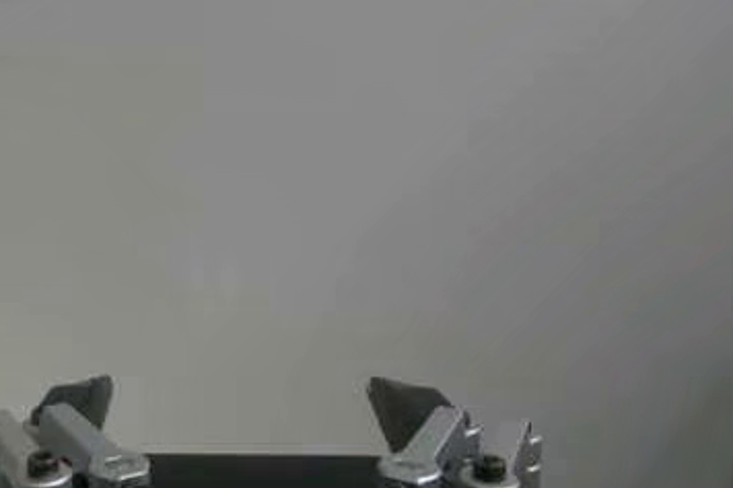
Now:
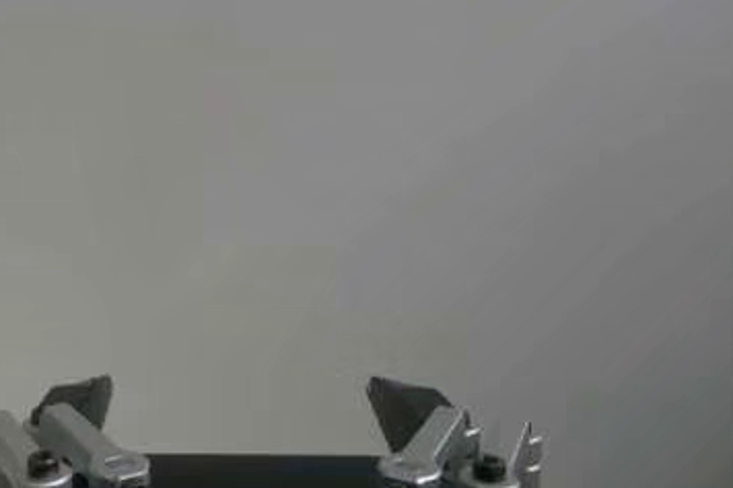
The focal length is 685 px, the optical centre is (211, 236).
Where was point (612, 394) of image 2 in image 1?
[580, 385]
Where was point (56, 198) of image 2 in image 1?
[63, 282]
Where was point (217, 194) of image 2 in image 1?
[205, 258]
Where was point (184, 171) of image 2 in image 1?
[173, 242]
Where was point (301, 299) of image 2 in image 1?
[293, 341]
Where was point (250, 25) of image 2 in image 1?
[211, 107]
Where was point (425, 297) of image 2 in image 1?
[402, 324]
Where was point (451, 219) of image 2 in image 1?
[414, 252]
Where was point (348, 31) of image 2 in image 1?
[299, 101]
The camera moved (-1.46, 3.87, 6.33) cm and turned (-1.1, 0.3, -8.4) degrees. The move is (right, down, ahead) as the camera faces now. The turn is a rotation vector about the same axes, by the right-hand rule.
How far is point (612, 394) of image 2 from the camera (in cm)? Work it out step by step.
In image 1: (580, 385)
Lens distortion: small
Corrected for the turn = (580, 385) rotated by (1.1, -0.3, 8.4) degrees = (549, 423)
Shift in x = 549 - 612 = -63 px
Pixels from centre = 549 - 211 = 338 px
Depth = (focal length * move right - pixels from centre * move ahead) / shift = (685 * (-1.46) - 338 * 6.33) / (-63) = (-1000.1 - 2139.54) / (-63) = -3139.64 / (-63) = 49.8 cm
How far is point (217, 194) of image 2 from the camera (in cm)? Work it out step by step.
In image 1: (205, 258)
Lens distortion: small
Corrected for the turn = (205, 258) rotated by (1.1, -0.3, 8.4) degrees = (199, 244)
Shift in y = 244 - 194 = 50 px
Pixels from centre = 244 - 236 = 8 px
Depth = (focal length * move down - pixels from centre * move ahead) / shift = (685 * 3.87 - 8 * 6.33) / 50 = (2650.95 - 50.64) / 50 = 2600.31 / 50 = 52.0 cm
